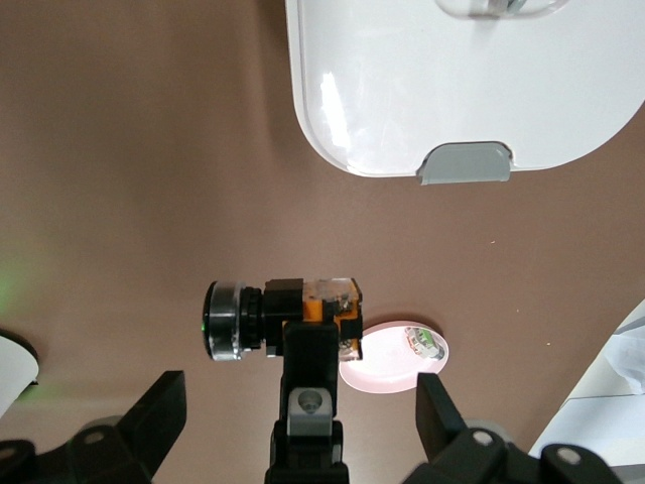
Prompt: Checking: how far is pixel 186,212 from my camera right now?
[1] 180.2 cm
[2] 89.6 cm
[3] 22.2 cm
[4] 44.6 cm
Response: 4

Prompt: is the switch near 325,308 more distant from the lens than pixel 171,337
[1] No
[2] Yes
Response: 1

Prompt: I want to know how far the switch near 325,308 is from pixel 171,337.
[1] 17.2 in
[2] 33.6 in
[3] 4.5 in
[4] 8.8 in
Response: 1

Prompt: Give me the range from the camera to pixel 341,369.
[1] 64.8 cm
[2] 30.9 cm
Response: 1

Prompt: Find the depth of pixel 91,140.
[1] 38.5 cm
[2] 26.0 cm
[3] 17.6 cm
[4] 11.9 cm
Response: 1

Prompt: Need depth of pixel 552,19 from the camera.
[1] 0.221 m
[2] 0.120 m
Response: 1

